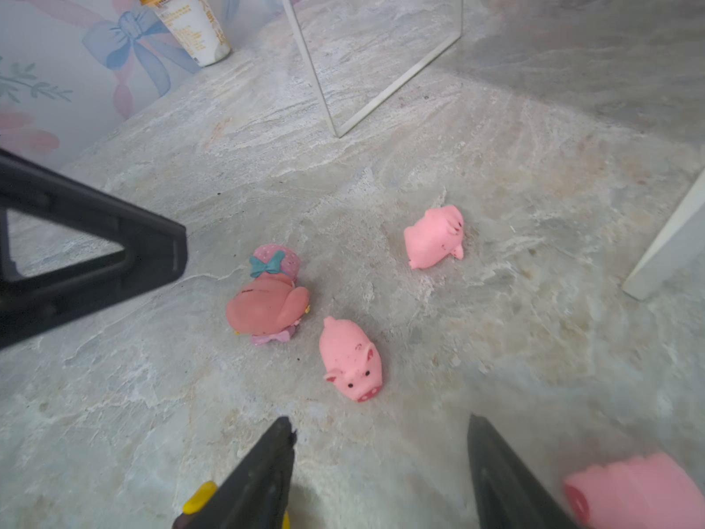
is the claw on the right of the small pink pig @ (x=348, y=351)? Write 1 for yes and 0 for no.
1
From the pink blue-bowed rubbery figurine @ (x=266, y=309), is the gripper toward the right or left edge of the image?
right
